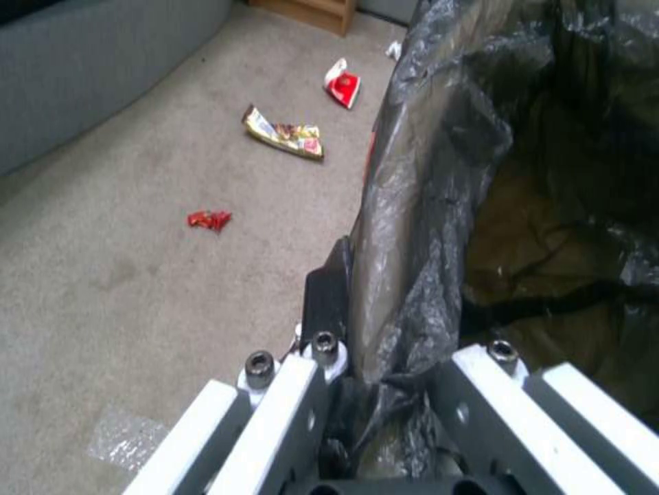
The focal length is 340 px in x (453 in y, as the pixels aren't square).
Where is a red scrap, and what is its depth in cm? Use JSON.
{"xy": [209, 219], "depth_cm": 61.5}
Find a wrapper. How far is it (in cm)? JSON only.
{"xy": [283, 133], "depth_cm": 79.9}
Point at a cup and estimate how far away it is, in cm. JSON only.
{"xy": [343, 84], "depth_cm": 98.8}
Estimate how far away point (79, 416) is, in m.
0.38
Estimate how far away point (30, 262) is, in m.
0.47
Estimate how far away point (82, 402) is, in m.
0.39
